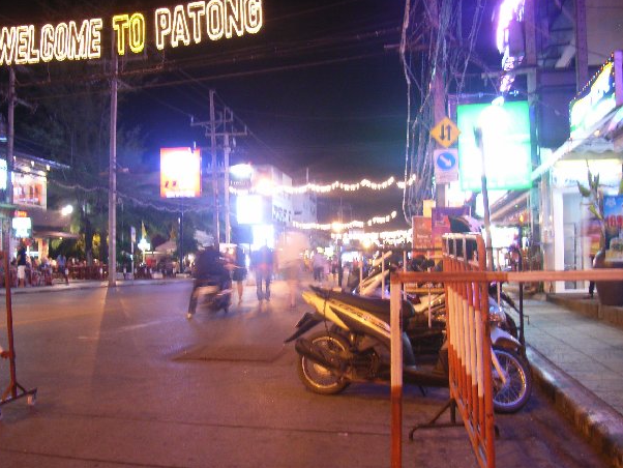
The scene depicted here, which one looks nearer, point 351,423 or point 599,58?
point 351,423

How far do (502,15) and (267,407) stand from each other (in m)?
18.1

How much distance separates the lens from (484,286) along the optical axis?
125 inches

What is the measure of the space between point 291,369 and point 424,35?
44.5 feet

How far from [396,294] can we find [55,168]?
123ft

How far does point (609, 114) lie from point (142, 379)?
30.3 feet

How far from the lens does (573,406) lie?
5481 mm

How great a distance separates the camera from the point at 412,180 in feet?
103

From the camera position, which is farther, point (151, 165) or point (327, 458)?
point (151, 165)

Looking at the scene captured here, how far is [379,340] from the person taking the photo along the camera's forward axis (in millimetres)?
6071

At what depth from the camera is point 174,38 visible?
21932 mm

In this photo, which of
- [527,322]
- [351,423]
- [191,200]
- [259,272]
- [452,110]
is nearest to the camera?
[351,423]

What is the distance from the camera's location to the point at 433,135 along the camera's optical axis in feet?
48.0

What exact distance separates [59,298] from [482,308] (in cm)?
2005

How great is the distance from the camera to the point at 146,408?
5852mm

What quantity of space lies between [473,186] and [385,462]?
16095 millimetres

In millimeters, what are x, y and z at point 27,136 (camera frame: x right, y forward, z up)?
(-17522, 36559, 6031)

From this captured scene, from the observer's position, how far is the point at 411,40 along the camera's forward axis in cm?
1904

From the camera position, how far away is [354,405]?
19.9 ft

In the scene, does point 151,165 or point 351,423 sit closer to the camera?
point 351,423

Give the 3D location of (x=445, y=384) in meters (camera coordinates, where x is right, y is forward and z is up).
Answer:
(1.28, 5.74, -1.44)

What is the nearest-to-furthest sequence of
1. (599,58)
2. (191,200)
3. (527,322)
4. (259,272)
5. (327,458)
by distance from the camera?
(327,458) → (527,322) → (599,58) → (259,272) → (191,200)

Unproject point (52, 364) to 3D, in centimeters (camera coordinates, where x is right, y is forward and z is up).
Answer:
(-353, 798, -178)
